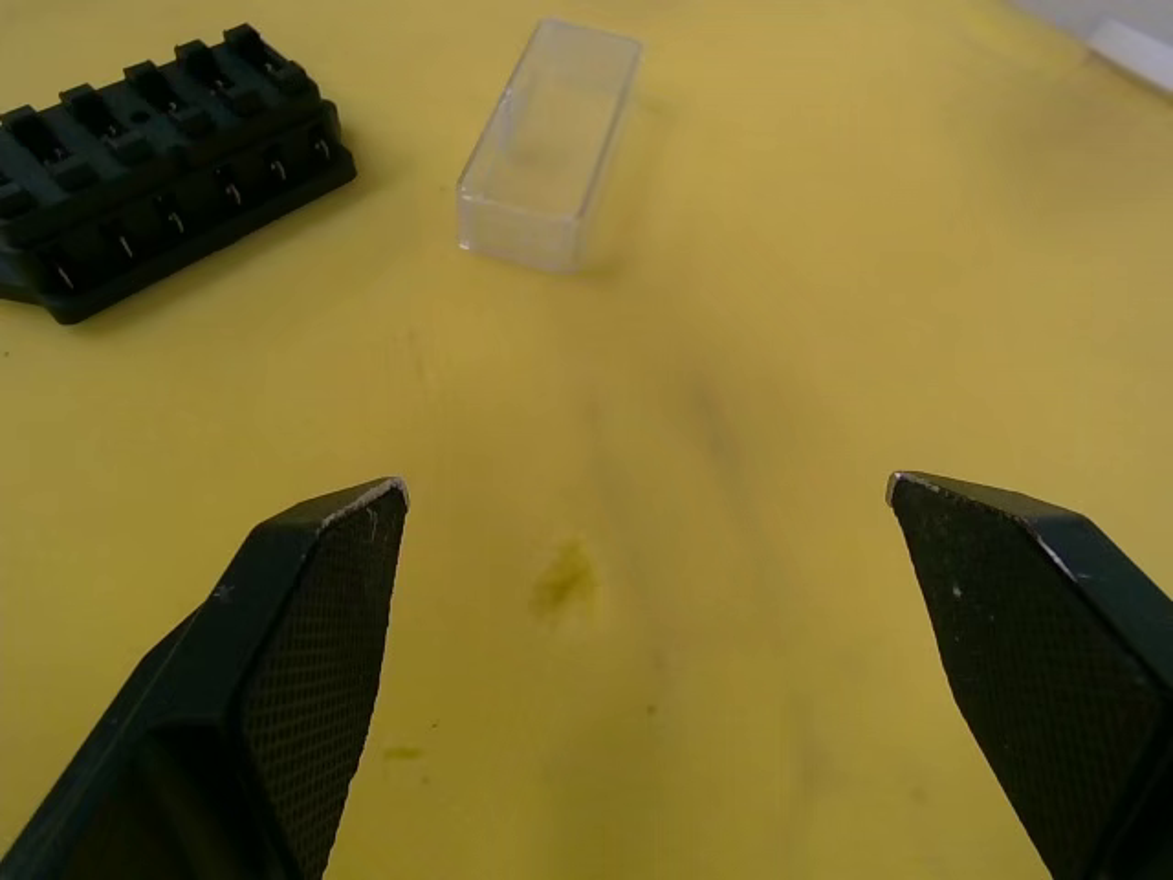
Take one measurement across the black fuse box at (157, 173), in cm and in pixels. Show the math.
Real size: about 5.2 cm
Endpoints: (122, 82), (192, 263)
Size in pixels = sqrt((192 - 122)^2 + (263 - 82)^2) = 194 px
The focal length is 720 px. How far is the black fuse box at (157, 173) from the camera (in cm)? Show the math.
Distance = focal length * real size / size in pixels = 720 * 5.2 / 194 = 19.3 cm
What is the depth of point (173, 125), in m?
0.186
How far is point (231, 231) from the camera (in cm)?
19.9
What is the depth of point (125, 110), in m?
0.186
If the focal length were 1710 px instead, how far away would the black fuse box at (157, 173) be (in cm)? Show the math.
Distance = focal length * real size / size in pixels = 1710 * 5.2 / 194 = 45.8 cm
